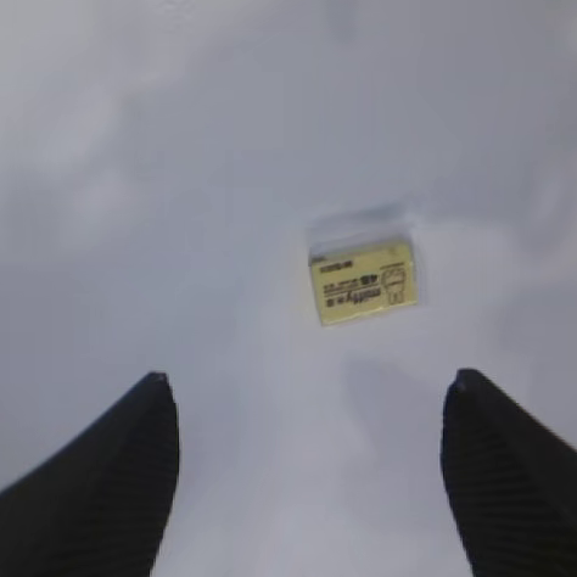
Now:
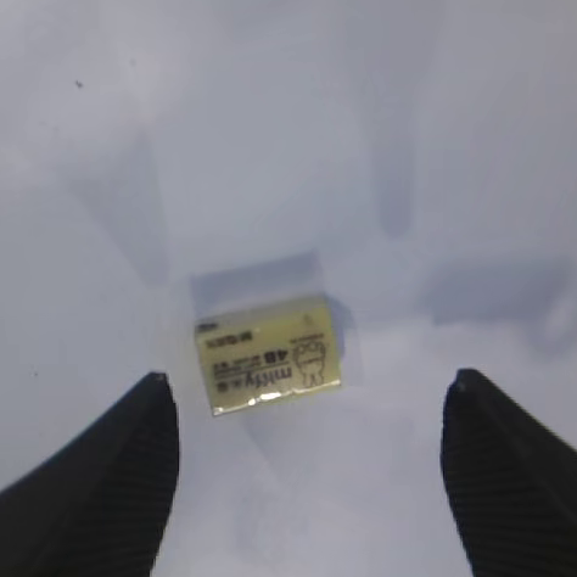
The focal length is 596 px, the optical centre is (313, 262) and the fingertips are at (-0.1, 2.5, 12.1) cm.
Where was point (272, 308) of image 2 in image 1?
[365, 246]
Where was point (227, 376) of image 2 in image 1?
[333, 294]
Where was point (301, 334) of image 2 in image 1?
[388, 262]
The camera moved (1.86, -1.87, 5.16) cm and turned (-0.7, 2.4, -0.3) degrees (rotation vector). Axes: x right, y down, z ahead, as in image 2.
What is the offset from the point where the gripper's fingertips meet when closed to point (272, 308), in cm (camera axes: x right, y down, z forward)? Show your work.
Same point in image 1: (365, 246)
Lens distortion: small
Without the rotation = (365, 246) rotated by (0.7, -2.4, 0.3) degrees = (340, 239)
Disparity in y = 239 - 308 = -69 px
Pixels from centre = 239 - 262 = -23 px
Depth = (focal length * move down - pixels from centre * move ahead) / disparity = (596 * (-1.87) - (-23) * 5.16) / (-69) = (-1114.52 - (-118.68)) / (-69) = -995.84 / (-69) = 14.4 cm
Right of the camera = (x - centre x) * depth / focal length = (272 - 313) * 14.4 / 596 = -1.0 cm
Down from the camera = (y - centre y) * depth / focal length = (308 - 262) * 14.4 / 596 = 1.1 cm
From the fingertips = (right, down, depth) - fingertips = (-1.0, 1.1, 14.4) - (-0.1, 2.5, 12.1) = (-0.9, -1.4, 2.3) cm
Between the fingers? no
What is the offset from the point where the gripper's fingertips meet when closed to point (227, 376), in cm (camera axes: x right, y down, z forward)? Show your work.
Same point in image 1: (333, 294)
Lens distortion: small
Without the rotation = (333, 294) rotated by (0.7, -2.4, 0.3) degrees = (308, 287)
Disparity in y = 287 - 376 = -89 px
Pixels from centre = 287 - 262 = 25 px
Depth = (focal length * move down - pixels from centre * move ahead) / disparity = (596 * (-1.87) - 25 * 5.16) / (-89) = (-1114.52 - 129) / (-89) = -1243.52 / (-89) = 14.0 cm
Right of the camera = (x - centre x) * depth / focal length = (227 - 313) * 14.0 / 596 = -2.0 cm
Down from the camera = (y - centre y) * depth / focal length = (376 - 262) * 14.0 / 596 = 2.7 cm
From the fingertips = (right, down, depth) - fingertips = (-2.0, 2.7, 14.0) - (-0.1, 2.5, 12.1) = (-1.9, 0.2, 1.9) cm
Between the fingers? no
